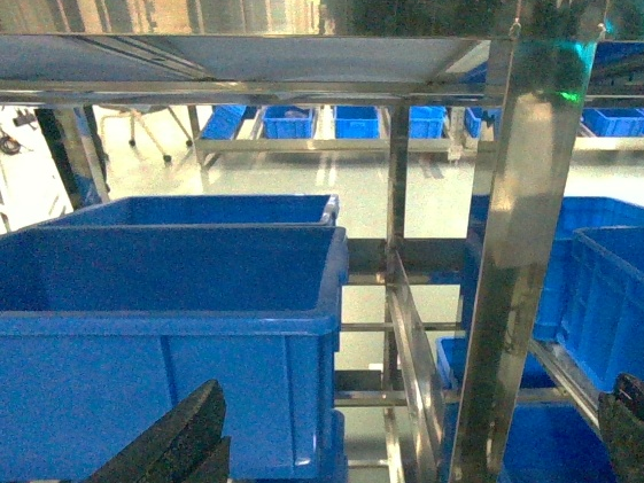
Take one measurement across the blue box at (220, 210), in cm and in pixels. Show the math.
Real span: about 49.0 cm
Edges: (75, 211), (338, 210)
Span in the image = sqrt((338 - 75)^2 + (211 - 210)^2) = 263 px
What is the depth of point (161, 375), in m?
0.387
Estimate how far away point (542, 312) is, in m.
0.672
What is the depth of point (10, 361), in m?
0.385
